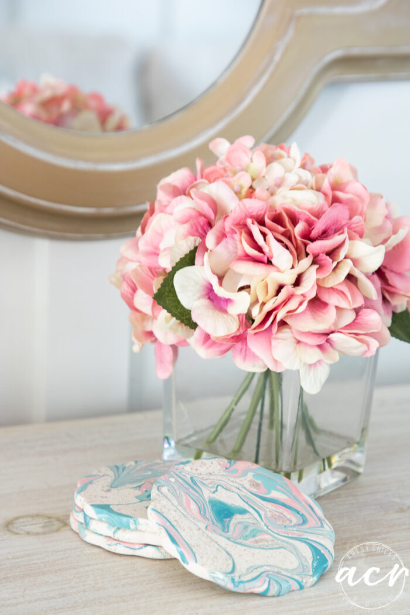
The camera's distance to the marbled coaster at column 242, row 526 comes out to 53.4 centimeters.
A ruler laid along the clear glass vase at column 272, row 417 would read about 13.5 centimeters.
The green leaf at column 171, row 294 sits 56.2 centimeters from the camera.
